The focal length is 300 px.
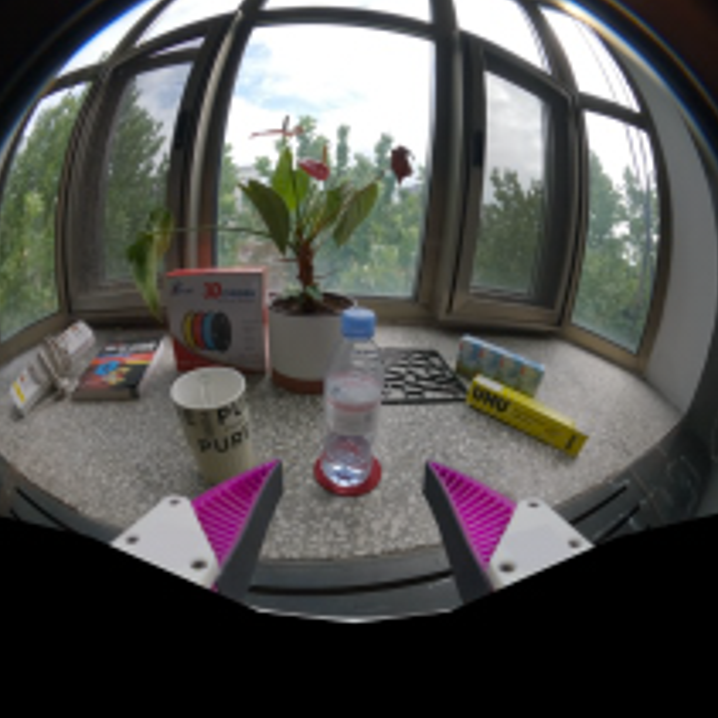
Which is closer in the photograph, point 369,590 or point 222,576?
point 222,576

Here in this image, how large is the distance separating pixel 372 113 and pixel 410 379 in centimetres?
76.9

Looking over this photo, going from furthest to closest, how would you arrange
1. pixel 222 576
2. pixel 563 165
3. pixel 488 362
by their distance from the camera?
1. pixel 563 165
2. pixel 488 362
3. pixel 222 576

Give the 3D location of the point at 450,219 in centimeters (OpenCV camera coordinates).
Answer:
(26.6, -40.0, 76.2)

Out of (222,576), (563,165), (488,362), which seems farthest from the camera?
(563,165)

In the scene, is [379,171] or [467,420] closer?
[467,420]

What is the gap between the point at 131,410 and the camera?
41.5 cm

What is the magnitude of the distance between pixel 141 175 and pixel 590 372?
1.57 metres

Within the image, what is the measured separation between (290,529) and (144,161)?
40.33 inches

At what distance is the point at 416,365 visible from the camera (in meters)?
0.68

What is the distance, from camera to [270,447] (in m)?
0.40

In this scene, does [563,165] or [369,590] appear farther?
[563,165]

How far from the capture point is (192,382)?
12.67 inches

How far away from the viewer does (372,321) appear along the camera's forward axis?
0.27 m

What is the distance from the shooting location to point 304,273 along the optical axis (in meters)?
0.52

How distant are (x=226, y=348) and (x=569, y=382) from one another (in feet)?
2.84

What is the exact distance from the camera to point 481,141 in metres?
0.63

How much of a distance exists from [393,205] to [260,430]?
0.72 m

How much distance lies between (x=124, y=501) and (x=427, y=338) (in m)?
0.82

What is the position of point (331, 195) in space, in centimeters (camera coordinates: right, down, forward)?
(-5.4, -32.8, 53.3)

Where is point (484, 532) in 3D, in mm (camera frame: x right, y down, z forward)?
(45, 62, 85)

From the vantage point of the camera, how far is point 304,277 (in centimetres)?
52.2

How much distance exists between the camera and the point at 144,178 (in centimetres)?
59.0
